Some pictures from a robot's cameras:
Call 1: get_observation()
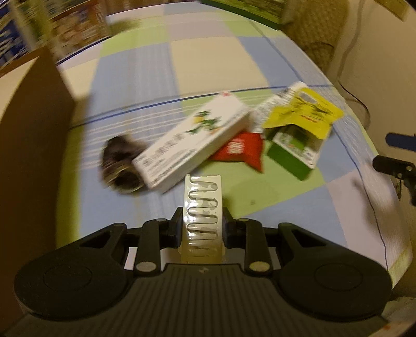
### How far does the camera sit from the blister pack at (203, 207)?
~0.129 metres

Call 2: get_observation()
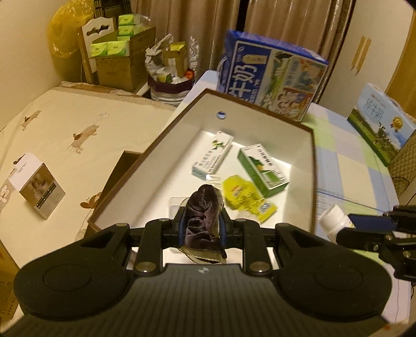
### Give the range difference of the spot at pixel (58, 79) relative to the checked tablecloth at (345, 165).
~0.639 metres

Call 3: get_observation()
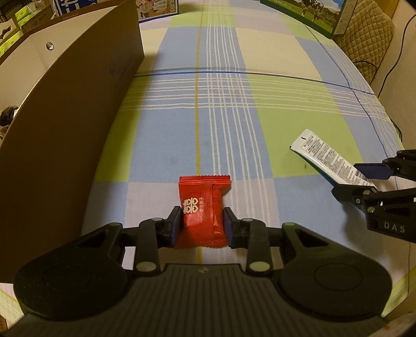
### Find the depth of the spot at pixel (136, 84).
~0.245 metres

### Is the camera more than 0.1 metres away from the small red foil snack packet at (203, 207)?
Yes

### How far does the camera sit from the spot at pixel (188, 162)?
~0.188 metres

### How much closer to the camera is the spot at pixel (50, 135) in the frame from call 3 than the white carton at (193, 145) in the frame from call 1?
0.072 metres

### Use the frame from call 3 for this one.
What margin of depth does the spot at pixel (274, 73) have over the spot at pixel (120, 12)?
~0.103 metres

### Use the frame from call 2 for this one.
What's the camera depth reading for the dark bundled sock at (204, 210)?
~0.127 metres

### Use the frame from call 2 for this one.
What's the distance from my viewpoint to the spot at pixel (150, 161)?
~0.266 metres

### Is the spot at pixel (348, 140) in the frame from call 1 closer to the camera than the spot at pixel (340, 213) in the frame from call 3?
No

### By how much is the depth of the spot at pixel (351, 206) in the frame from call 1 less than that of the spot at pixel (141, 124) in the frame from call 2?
0.673 metres

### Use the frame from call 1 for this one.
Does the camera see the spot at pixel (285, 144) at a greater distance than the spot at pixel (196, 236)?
Yes

